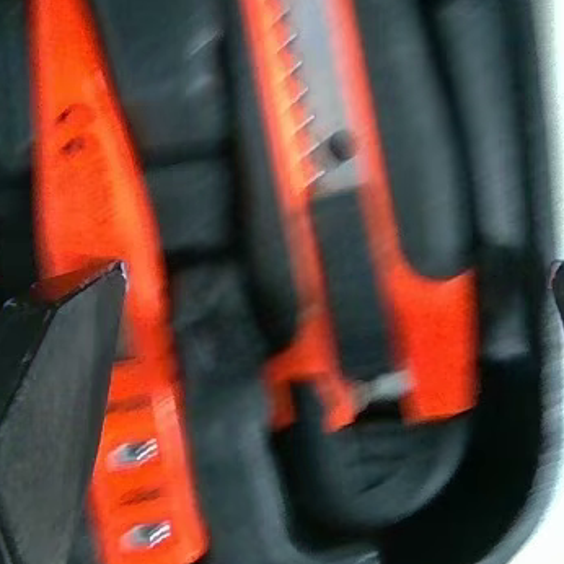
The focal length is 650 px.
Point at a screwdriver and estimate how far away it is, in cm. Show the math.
Location: (96, 215)
Opposite edges: (36, 228), (149, 205)
Size in pixels = sqrt((149 - 36)**2 + (228 - 205)**2) = 115 px
True size ~ 1.8 cm
Depth = focal length * true size / size in pixels = 650 * 1.8 / 115 = 10.2 cm
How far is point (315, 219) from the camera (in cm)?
10.5
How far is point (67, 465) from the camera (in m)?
0.077
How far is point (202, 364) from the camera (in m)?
0.103
